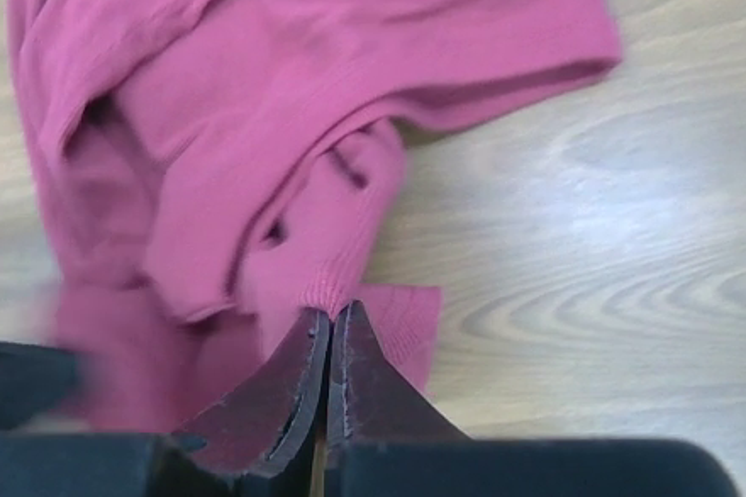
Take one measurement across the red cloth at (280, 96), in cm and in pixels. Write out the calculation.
True span ≈ 27.6 cm
Edges: (27, 147), (614, 29)
Span in the image = √((614 − 27)² + (147 − 29)²) = 599 px
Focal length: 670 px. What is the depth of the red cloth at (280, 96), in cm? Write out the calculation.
Depth = focal length × true span ÷ span in the image = 670 × 27.6 ÷ 599 = 30.9 cm
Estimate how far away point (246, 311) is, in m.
0.292
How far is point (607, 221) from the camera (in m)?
0.288
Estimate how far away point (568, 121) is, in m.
0.295
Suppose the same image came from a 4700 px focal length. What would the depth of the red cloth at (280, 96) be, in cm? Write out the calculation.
Depth = focal length × true span ÷ span in the image = 4700 × 27.6 ÷ 599 = 216.6 cm
